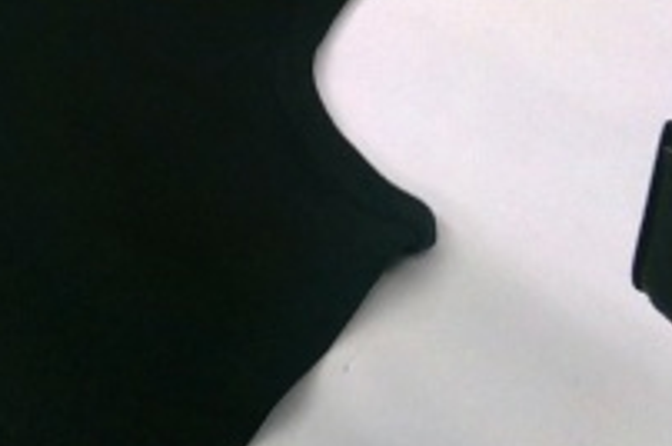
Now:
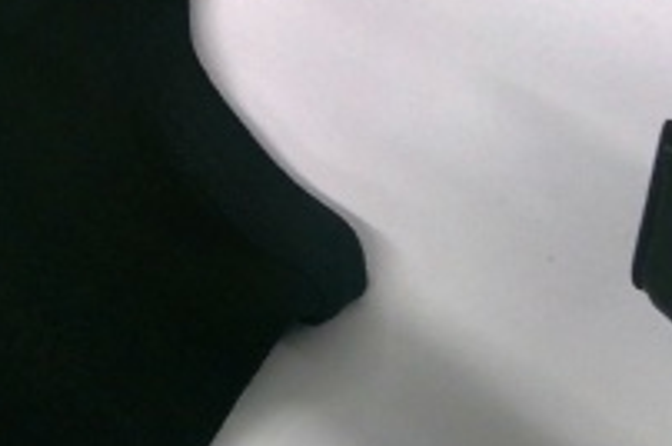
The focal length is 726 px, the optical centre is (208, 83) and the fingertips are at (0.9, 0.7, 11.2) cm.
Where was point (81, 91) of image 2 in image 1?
[249, 123]
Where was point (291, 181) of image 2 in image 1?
[387, 181]
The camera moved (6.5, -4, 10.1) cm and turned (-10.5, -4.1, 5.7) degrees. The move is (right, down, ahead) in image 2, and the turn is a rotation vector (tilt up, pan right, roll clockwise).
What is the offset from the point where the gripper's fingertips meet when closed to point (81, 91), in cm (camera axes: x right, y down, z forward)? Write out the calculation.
In image 1: (249, 123)
Lens distortion: small
Corrected for the turn = (249, 123) rotated by (10.5, 4.1, -5.7) degrees = (299, -18)
Disparity in x = 299 - 81 = 218 px
Pixels from centre = 299 - 208 = 91 px
Depth = (focal length * move right - pixels from centre * move ahead) / disparity = (726 * 6.5 - 91 * 10.1) / 218 = (4719 - 919.1) / 218 = 3799.9 / 218 = 17.4 cm
Right of the camera = (x - centre x) * depth / focal length = (81 - 208) * 17.4 / 726 = -3.0 cm
Down from the camera = (y - centre y) * depth / focal length = (91 - 83) * 17.4 / 726 = 0.2 cm
Offset = (right, down, depth) - fingertips = (-3.0, 0.2, 17.4) - (0.9, 0.7, 11.2) = (-3.9, -0.5, 6.2) cm
Between the fingers? no
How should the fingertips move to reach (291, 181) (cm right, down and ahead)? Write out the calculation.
In image 1: (387, 181)
Lens distortion: small
Corrected for the turn = (387, 181) rotated by (10.5, 4.1, -5.7) degrees = (444, 27)
Disparity in y = 27 - 181 = -154 px
Pixels from centre = 27 - 83 = -56 px
Depth = (focal length * move down - pixels from centre * move ahead) / disparity = (726 * (-4) - (-56) * 10.1) / (-154) = (-2904 - (-565.6)) / (-154) = -2338.4 / (-154) = 15.2 cm
Right of the camera = (x - centre x) * depth / focal length = (291 - 208) * 15.2 / 726 = 1.7 cm
Down from the camera = (y - centre y) * depth / focal length = (181 - 83) * 15.2 / 726 = 2.1 cm
Offset = (right, down, depth) - fingertips = (1.7, 2.1, 15.2) - (0.9, 0.7, 11.2) = (0.8, 1.4, 4.0) cm
Between the fingers? no
